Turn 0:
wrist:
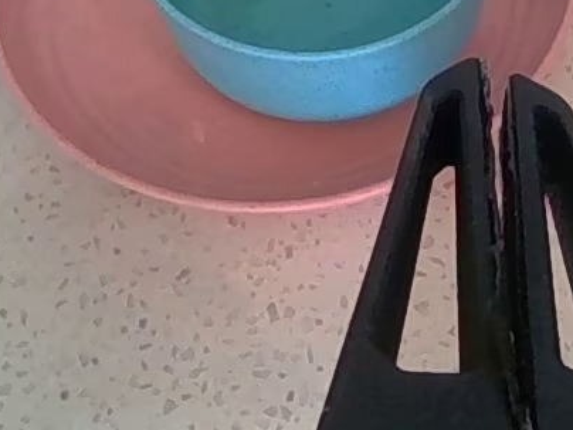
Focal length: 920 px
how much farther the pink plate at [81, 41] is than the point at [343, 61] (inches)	3
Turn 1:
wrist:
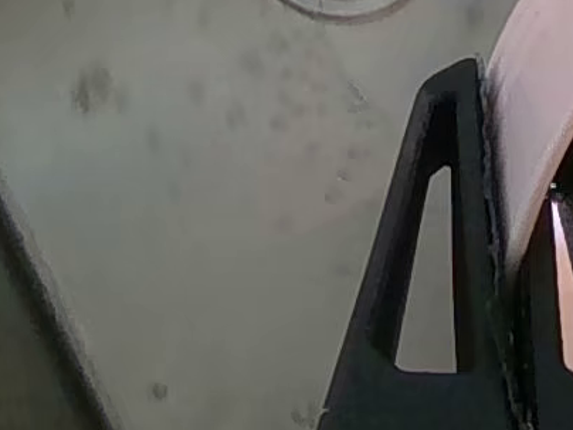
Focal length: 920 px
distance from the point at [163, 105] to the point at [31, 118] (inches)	3
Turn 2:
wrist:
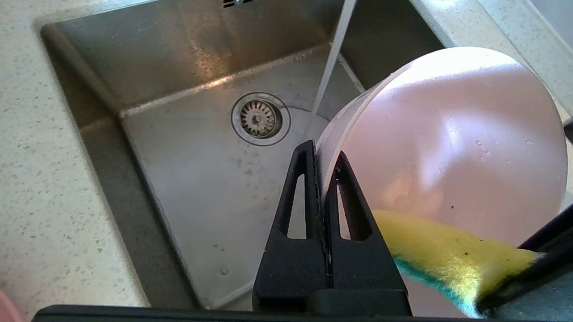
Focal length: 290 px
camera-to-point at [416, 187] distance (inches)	7
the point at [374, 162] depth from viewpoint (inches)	7
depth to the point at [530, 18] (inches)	18
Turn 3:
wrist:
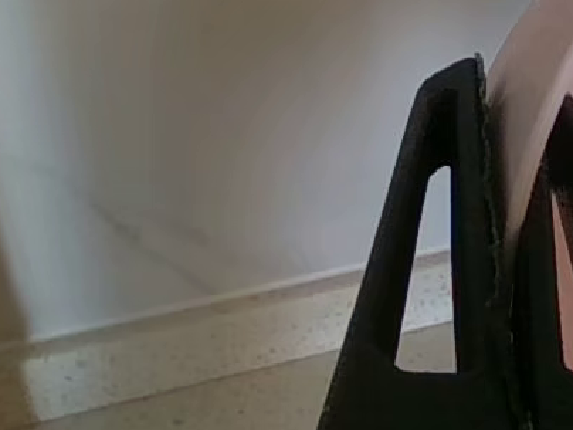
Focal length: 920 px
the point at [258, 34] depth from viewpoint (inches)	15
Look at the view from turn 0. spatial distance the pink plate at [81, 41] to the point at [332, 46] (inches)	3
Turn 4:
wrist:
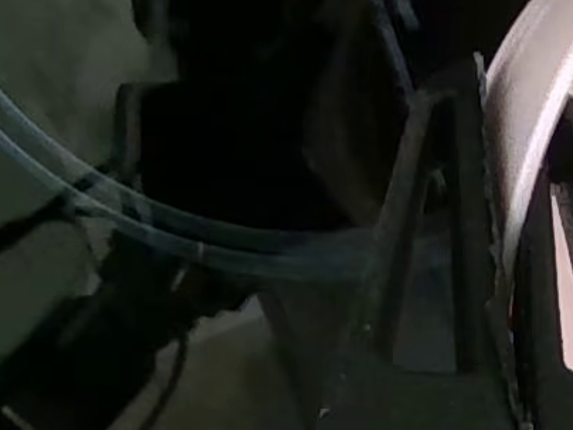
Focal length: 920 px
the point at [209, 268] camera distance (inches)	8
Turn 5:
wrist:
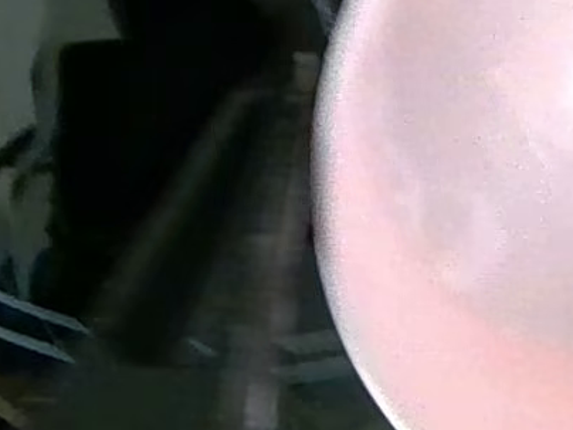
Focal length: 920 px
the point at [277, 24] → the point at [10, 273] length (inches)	2
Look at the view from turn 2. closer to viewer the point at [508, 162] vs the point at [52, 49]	point at [508, 162]
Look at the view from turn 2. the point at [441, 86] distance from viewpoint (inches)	6
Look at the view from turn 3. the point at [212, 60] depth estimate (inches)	15
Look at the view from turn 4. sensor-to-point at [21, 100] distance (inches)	8
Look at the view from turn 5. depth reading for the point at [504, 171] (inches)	6
